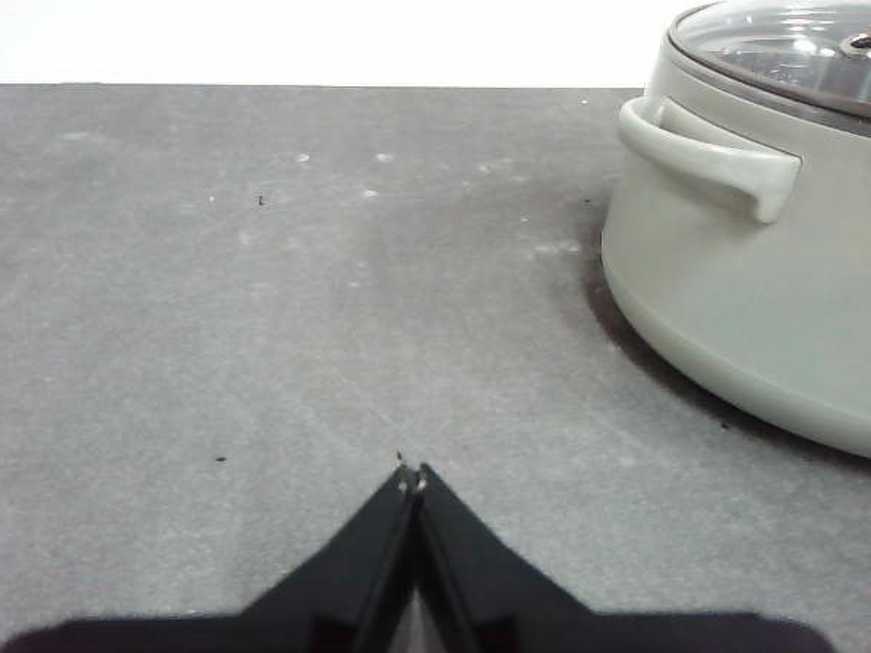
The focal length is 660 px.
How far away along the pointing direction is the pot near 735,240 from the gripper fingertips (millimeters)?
137mm along the approach axis.
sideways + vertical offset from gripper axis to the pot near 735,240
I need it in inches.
Move 4.8in right and 0.9in up.
